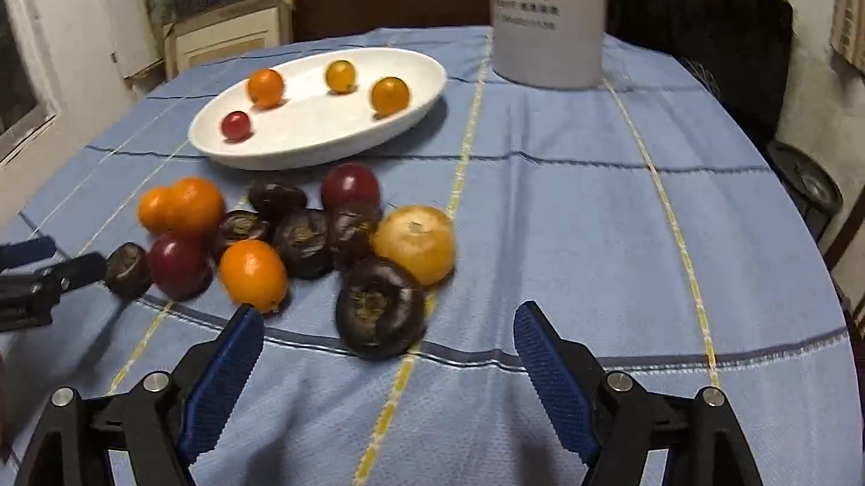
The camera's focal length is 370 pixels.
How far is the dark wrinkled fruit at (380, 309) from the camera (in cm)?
16.3
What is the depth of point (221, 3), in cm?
125.3
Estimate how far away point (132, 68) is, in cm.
118.1
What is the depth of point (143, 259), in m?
0.209
